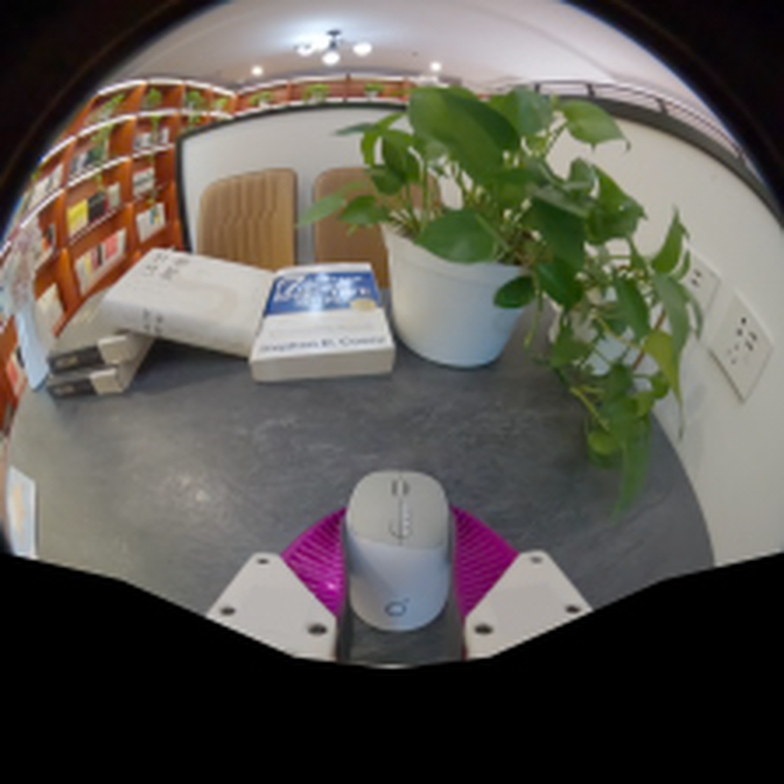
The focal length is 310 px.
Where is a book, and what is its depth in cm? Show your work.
Location: (320, 320)
Edge pixels: (264, 325), (383, 316)
Size in pixels = sqrt((383 - 264)**2 + (325 - 316)**2) = 119 px
True size ~ 12.8 cm
Distance from the camera = focal length * true size / size in pixels = 310 * 12.8 / 119 = 33.3 cm
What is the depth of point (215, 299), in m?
0.292
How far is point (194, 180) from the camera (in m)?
0.822
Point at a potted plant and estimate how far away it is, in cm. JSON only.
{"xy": [512, 201], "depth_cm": 15.8}
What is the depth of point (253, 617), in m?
0.060
